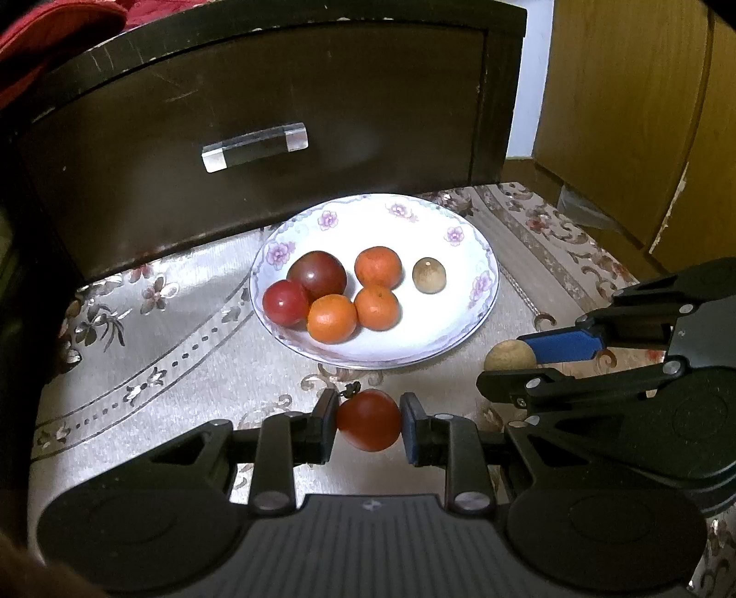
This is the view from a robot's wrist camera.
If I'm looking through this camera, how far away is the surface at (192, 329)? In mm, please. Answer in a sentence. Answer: The surface at (192, 329) lies at roughly 250mm from the camera.
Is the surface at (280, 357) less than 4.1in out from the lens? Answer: No
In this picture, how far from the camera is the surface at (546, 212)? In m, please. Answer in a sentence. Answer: The surface at (546, 212) is at a depth of 0.339m.
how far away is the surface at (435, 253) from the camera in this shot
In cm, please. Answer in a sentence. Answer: The range from the camera to the surface at (435, 253) is 28.3cm.
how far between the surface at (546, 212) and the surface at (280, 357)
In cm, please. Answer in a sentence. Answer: The distance of the surface at (546, 212) from the surface at (280, 357) is about 31.8cm.
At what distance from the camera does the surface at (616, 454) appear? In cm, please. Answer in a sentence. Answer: Measured from the camera, the surface at (616, 454) is 6.8cm away.
